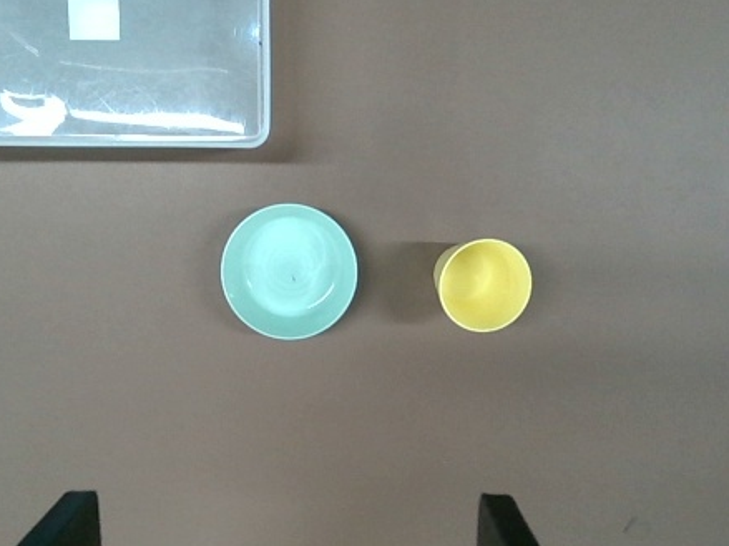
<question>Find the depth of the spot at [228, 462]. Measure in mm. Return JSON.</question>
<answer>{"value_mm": 616}</answer>
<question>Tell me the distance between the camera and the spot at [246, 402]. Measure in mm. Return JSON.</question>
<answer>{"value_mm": 611}</answer>
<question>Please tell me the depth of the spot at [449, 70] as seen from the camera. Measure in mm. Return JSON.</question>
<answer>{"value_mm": 589}</answer>
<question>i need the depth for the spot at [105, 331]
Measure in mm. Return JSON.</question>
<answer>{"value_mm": 593}</answer>
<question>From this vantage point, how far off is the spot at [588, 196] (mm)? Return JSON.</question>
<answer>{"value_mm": 612}</answer>
